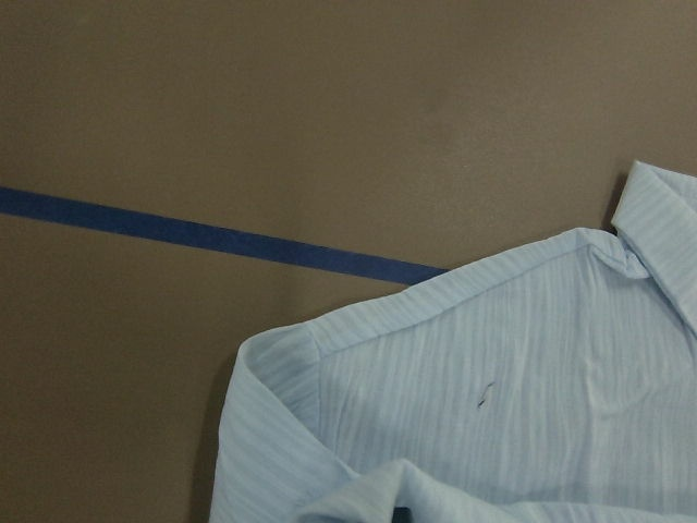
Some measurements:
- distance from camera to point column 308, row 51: 9 inches
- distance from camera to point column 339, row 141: 9 inches
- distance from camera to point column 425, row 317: 8 inches
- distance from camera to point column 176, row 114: 8 inches
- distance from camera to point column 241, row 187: 8 inches
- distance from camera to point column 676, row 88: 11 inches
